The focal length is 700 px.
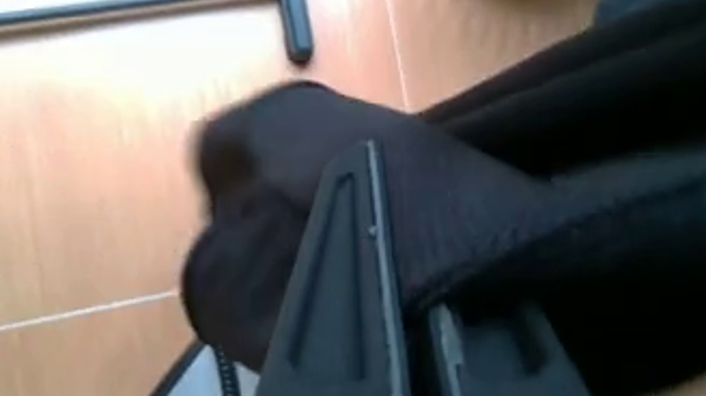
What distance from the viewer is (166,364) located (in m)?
1.076

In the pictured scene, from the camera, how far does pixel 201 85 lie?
1.095 meters

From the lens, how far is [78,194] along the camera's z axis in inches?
41.23

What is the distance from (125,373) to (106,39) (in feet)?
1.681

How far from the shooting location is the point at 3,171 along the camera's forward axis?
1.023m

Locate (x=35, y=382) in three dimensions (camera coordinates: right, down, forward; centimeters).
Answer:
(-47.2, 27.3, 102.7)

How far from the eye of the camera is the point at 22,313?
40.31 inches

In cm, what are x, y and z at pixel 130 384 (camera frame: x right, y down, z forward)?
(-34.1, 28.4, 106.1)

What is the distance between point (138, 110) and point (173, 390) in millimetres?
454

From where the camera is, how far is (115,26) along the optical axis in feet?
3.497

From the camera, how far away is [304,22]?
1.101 metres

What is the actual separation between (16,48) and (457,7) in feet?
2.336

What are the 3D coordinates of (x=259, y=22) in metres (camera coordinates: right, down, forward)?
(-0.150, -0.283, 1.119)

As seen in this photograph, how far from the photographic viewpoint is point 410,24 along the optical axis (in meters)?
1.181

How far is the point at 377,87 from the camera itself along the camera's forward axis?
116.5 centimetres

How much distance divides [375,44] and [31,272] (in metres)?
0.649

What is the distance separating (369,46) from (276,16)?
0.160 meters
